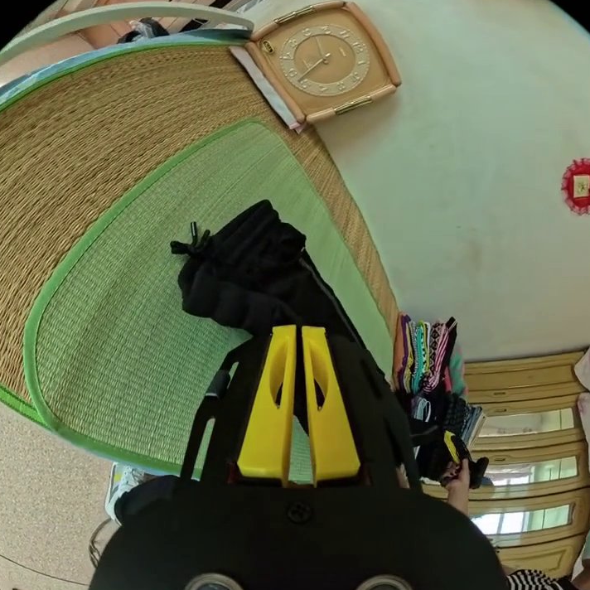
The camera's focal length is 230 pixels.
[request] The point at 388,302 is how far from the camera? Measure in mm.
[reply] About 1184 mm
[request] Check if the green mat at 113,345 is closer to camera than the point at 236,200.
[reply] Yes
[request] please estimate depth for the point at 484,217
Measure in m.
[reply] About 0.781 m
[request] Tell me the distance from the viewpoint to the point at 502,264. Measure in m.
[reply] About 0.889 m
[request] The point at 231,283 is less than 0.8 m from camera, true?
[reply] Yes
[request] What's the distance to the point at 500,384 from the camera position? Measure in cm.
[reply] About 131.3 cm
